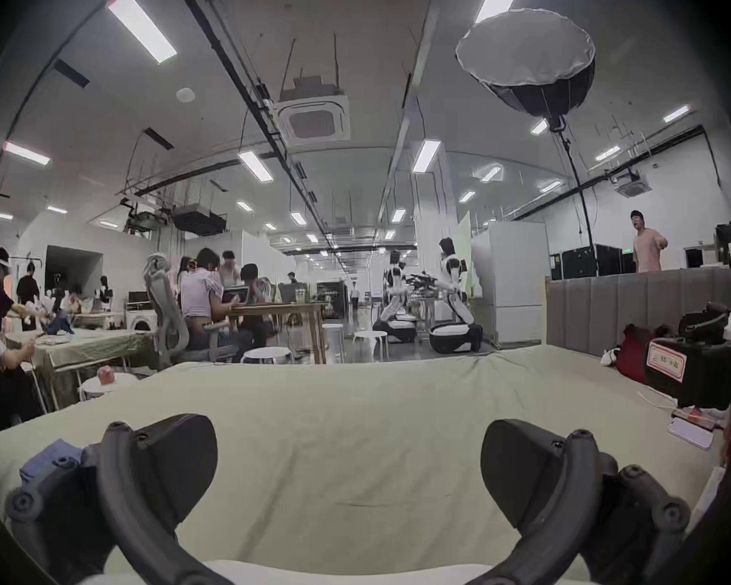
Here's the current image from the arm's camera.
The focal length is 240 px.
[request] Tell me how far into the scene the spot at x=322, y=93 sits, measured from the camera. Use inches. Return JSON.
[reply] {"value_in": 92.8}
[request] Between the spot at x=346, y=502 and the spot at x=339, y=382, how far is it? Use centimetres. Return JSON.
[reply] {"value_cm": 55.1}
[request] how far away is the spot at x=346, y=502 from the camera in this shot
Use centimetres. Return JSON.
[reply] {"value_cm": 25.5}
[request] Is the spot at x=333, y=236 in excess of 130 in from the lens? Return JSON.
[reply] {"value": true}
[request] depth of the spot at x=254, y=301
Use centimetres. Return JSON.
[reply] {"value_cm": 223.0}
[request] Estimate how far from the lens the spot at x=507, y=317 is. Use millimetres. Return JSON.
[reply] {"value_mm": 2957}
